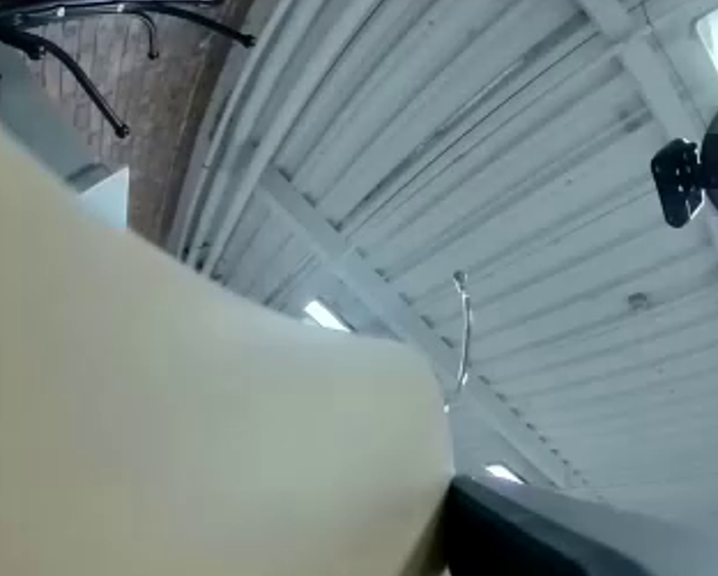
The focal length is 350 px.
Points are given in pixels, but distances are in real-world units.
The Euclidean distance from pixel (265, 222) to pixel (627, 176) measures 256 cm.
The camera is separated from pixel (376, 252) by 252 cm.
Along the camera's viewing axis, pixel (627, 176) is 138 cm out.
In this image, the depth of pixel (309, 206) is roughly 248 cm.
